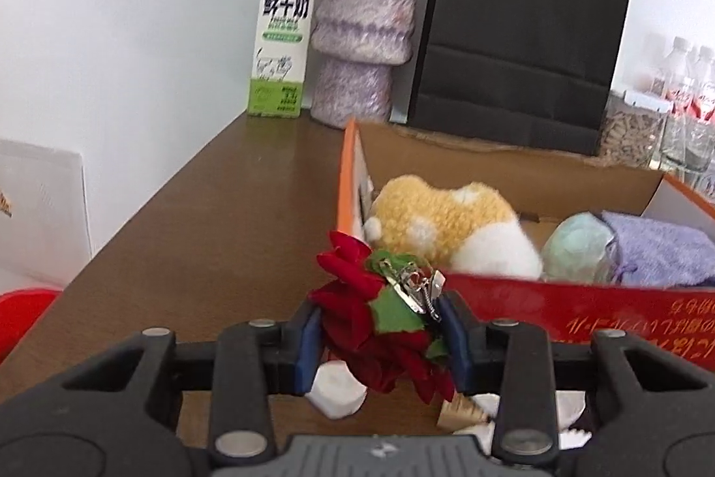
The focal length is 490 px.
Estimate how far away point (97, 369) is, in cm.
7.6
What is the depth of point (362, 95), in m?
0.62
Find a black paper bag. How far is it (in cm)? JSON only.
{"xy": [524, 26], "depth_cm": 58.4}
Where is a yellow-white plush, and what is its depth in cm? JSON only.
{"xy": [449, 225], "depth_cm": 31.7}
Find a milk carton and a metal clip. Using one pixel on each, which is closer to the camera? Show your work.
Milk carton: at (282, 32), depth ≈ 60.4 cm
Metal clip: at (408, 288), depth ≈ 13.2 cm
Compare the depths: 13.2 < 60.4
Closer: metal clip
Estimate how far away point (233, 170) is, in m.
0.46
